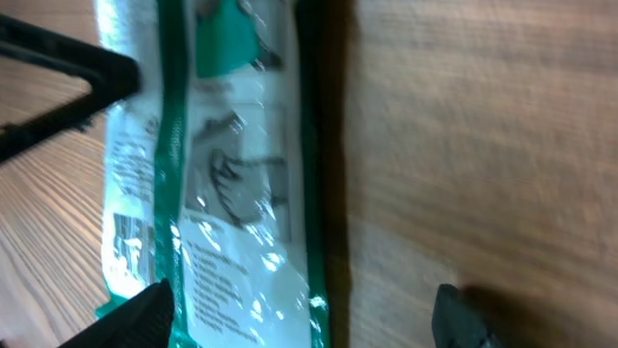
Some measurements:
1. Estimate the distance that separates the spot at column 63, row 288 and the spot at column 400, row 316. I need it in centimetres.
Around 25.8 centimeters.
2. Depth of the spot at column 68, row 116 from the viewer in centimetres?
About 13.9 centimeters.
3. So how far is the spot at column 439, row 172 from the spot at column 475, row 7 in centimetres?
The distance is about 4.0 centimeters.
